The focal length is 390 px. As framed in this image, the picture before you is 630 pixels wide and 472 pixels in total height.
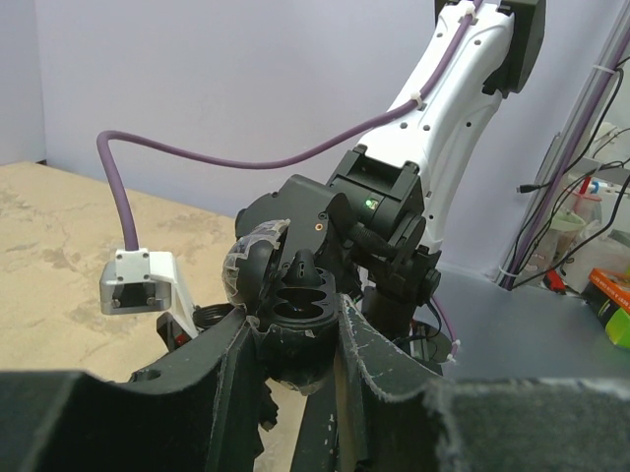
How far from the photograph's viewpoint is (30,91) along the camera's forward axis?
2.540ft

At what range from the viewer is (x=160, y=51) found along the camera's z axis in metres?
0.731

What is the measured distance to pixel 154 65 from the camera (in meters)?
0.743

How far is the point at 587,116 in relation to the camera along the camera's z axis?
63.2cm

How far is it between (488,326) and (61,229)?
2.302 feet

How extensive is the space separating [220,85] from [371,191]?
562 millimetres

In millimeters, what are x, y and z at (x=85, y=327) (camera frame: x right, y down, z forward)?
(-268, 101, 431)

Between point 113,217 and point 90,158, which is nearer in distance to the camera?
point 113,217

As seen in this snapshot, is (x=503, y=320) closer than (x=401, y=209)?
No

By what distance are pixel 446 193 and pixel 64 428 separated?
1.461ft

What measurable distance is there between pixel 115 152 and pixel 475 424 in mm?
940

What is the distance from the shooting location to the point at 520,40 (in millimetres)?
345

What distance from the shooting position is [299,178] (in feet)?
0.763

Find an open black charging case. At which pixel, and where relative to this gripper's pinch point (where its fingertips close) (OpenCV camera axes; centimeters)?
[296, 319], offset (0.1, -0.1, -3.4)

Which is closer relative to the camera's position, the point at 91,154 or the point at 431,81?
the point at 431,81

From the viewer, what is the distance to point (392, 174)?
0.302 m

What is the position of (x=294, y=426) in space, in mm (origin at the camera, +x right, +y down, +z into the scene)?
(-27, 188, 383)

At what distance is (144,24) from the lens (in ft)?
2.350
